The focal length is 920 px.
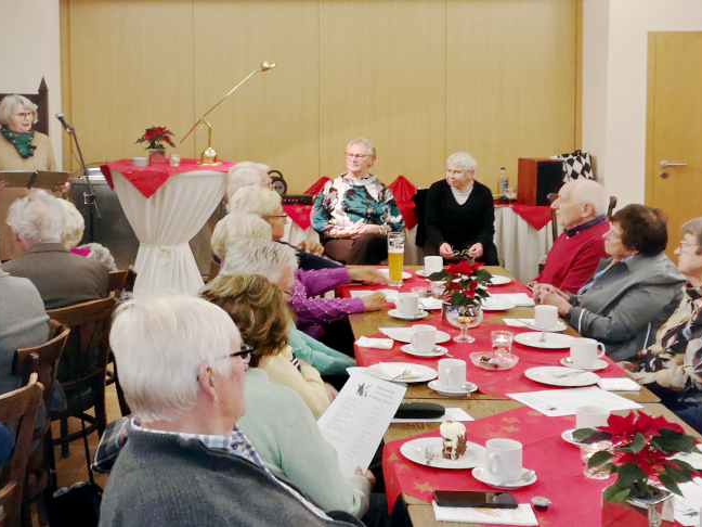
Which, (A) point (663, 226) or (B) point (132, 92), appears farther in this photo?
(B) point (132, 92)

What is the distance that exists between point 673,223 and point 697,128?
2.42 feet

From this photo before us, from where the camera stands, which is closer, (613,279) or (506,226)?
(613,279)

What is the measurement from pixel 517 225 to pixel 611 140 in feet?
3.19

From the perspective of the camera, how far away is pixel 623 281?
11.7 ft

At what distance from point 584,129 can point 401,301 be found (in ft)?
15.5

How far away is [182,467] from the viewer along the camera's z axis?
1.31 metres

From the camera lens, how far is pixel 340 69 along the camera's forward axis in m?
7.73

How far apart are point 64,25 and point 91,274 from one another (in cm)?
487

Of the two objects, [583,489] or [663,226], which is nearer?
[583,489]

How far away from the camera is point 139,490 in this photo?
4.20ft

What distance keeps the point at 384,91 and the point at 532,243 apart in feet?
6.10

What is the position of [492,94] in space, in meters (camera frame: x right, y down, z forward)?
(1.19, -1.42, 7.80)

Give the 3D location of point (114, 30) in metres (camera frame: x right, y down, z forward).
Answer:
(-1.99, -1.95, 7.61)

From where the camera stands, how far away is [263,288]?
205 cm

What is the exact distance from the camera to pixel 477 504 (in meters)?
1.74

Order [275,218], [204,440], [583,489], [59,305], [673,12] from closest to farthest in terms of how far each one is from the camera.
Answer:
[204,440] → [583,489] → [59,305] → [275,218] → [673,12]

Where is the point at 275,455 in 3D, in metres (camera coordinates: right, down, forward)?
(-0.15, 0.37, 1.77)

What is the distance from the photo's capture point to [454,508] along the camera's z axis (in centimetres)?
173

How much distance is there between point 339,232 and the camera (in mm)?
6383

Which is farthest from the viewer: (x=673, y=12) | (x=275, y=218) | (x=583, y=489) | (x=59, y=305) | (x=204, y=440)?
(x=673, y=12)

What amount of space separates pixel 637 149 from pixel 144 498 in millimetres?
6439

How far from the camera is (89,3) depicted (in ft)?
24.8
